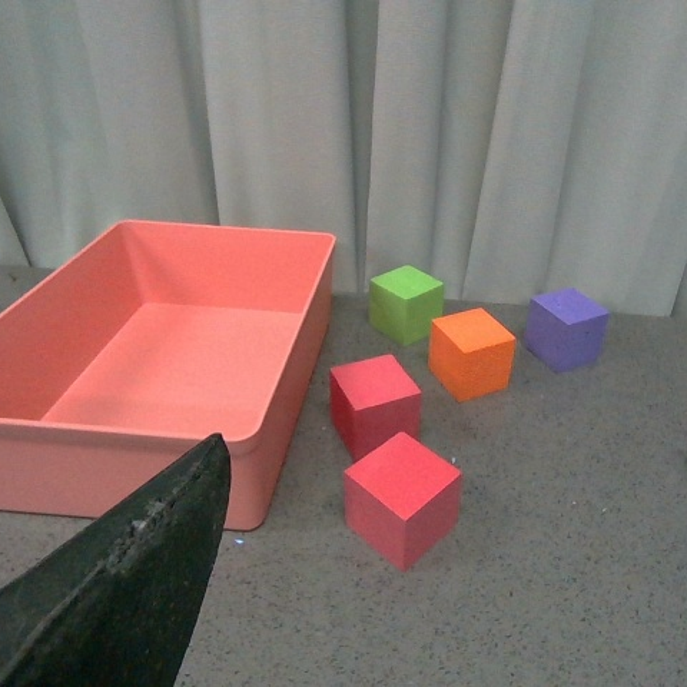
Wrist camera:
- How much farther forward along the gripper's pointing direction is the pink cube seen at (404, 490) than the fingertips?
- 208 millimetres
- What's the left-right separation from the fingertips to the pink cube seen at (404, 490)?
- left 15 millimetres
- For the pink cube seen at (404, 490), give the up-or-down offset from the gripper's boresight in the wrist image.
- down 206 millimetres
